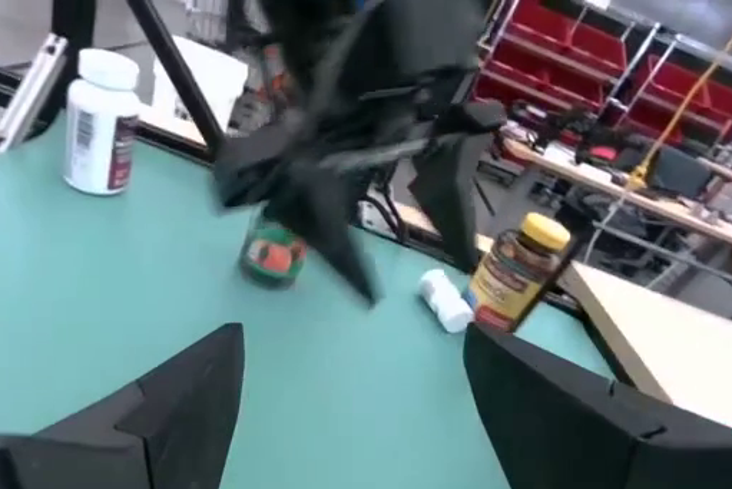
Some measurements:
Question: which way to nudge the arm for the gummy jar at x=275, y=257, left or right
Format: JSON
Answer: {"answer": "left"}

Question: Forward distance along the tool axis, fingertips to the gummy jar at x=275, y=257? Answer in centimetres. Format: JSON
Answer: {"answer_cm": 30.2}

